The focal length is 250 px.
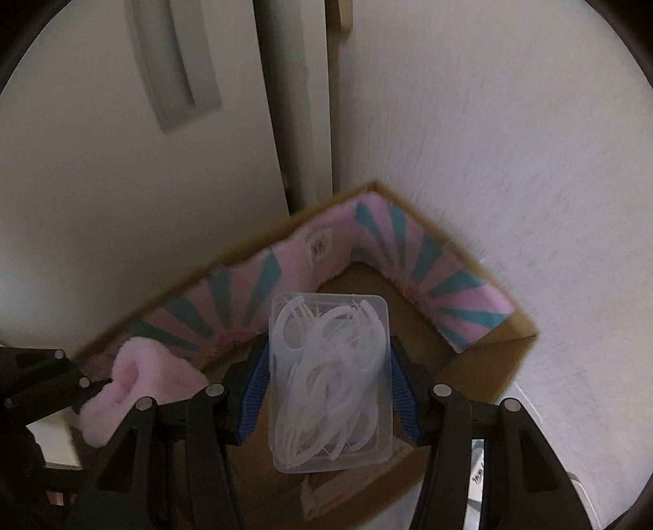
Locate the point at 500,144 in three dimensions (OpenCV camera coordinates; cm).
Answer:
(16.1, -11.9, 16.8)

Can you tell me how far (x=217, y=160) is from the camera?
20.3 centimetres

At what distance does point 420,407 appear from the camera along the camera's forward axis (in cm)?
6.6

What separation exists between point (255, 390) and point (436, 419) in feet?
0.196

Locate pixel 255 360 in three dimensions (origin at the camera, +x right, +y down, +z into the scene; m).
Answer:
(-0.026, 0.033, 0.088)

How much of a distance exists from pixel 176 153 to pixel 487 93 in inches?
11.01

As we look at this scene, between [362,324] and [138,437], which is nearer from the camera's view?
[138,437]

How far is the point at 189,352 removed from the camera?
0.199 meters

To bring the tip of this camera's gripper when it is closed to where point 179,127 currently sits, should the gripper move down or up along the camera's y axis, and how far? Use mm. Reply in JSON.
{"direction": "up", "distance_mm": 158}

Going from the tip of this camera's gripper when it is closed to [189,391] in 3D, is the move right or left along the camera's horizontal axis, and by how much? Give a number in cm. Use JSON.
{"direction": "left", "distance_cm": 6.7}

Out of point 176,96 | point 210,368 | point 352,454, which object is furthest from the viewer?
point 210,368

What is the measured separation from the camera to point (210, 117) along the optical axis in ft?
0.556

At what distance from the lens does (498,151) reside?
172 millimetres

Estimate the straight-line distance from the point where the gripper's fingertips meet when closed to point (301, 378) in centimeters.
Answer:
3.1

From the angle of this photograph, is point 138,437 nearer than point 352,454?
Yes

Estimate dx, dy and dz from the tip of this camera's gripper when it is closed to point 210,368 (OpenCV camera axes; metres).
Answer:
(-0.116, 0.059, 0.093)

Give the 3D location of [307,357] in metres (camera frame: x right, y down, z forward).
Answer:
(-0.007, 0.037, 0.105)

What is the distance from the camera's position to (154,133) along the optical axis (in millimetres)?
145

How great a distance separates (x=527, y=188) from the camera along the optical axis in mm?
168

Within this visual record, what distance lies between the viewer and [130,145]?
0.137m

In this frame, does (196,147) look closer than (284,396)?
No

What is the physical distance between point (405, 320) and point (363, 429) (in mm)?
158

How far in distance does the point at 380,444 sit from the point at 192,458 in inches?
3.44

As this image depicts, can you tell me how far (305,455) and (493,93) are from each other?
289mm

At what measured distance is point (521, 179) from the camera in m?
0.170

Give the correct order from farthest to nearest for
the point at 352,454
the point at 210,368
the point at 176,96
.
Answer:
the point at 210,368 → the point at 176,96 → the point at 352,454

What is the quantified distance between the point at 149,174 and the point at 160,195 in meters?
0.025
